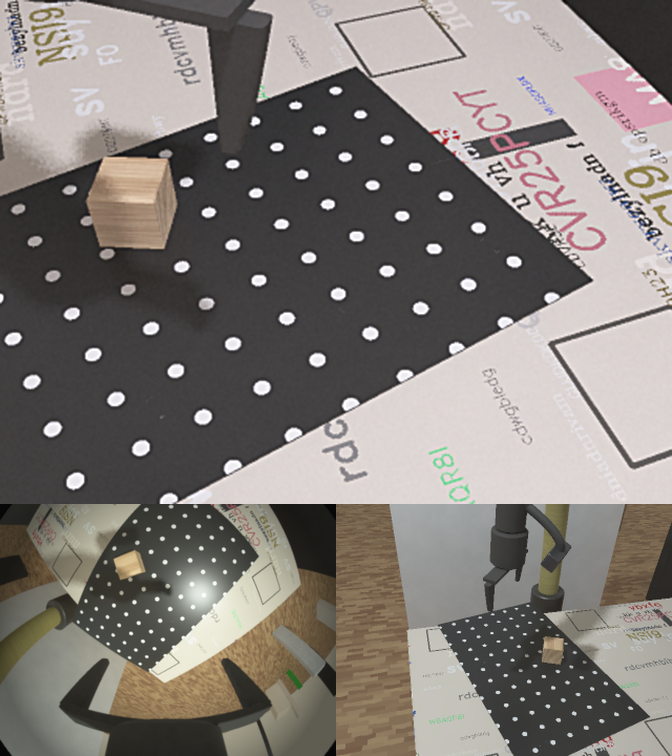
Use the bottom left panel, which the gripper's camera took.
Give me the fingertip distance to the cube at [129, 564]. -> 16 centimetres.
